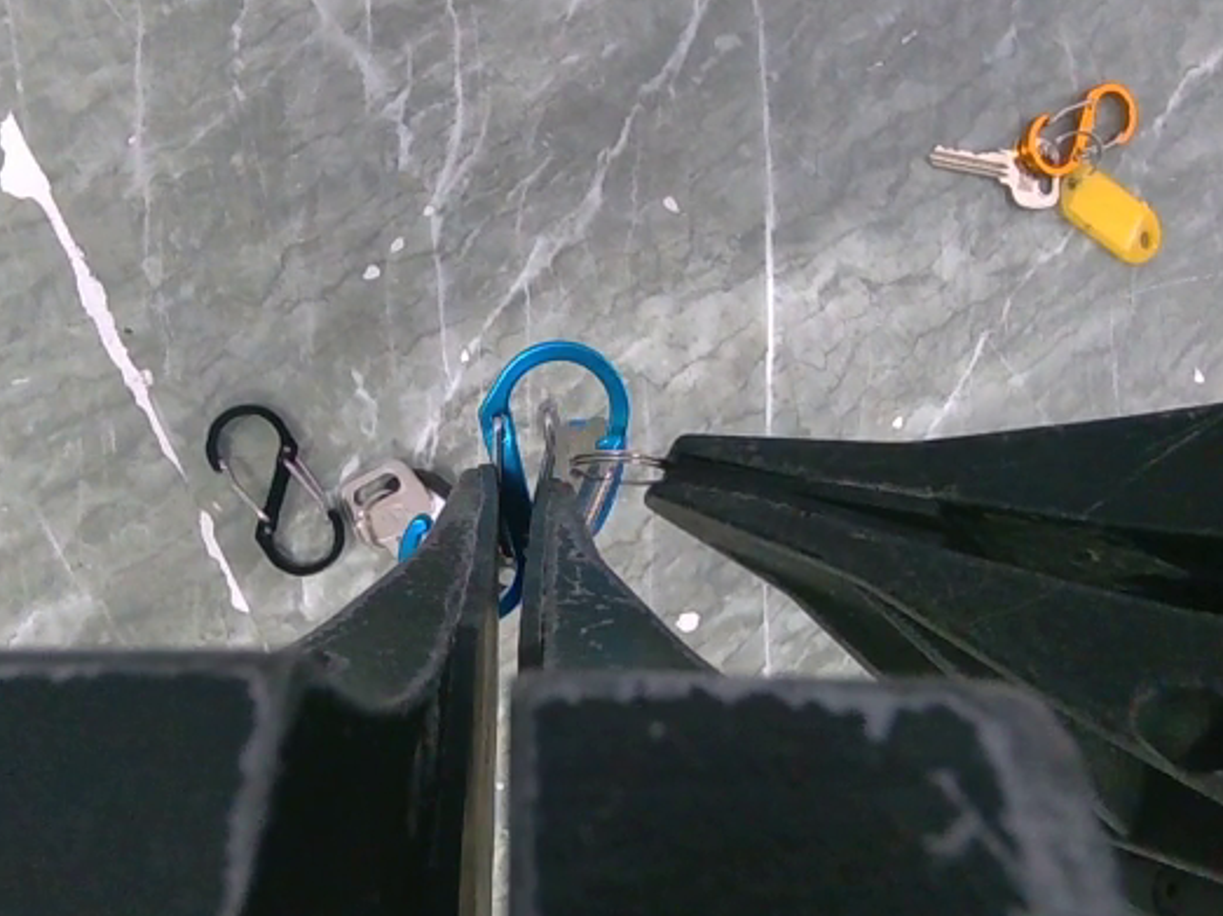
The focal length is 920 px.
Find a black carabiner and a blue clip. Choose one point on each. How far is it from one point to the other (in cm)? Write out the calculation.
Black carabiner: at (289, 467), depth ≈ 25.1 cm
Blue clip: at (497, 420), depth ≈ 14.8 cm
Gap across the image ≈ 6.7 cm
Depth gap = 25.1 - 14.8 = 10.3 cm
Total distance = √(gap across the image² + depth gap²) = √(6.7² + 10.3²) = 12.3 cm
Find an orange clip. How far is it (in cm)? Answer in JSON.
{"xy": [1039, 151], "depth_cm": 31.6}
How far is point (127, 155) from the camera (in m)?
0.241
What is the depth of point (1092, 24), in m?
0.325
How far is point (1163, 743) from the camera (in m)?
0.090
